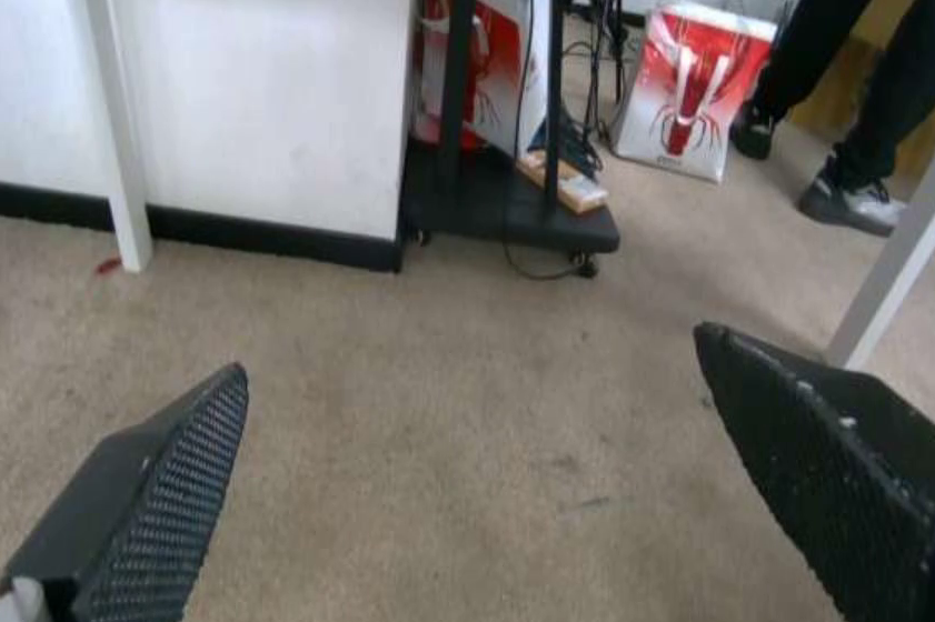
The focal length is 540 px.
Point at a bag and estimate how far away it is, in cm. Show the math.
Location: (702, 51)
Endpoints: (637, 72), (740, 103)
Size in the image = √((740 − 637)² + (103 − 72)²) = 108 px
Actual size ≈ 25.5 cm
Depth = focal length × actual size / size in the image = 540 × 25.5 / 108 = 127.5 cm
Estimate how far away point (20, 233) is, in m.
0.880
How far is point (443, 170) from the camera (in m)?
0.982
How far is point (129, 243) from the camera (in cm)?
84.0
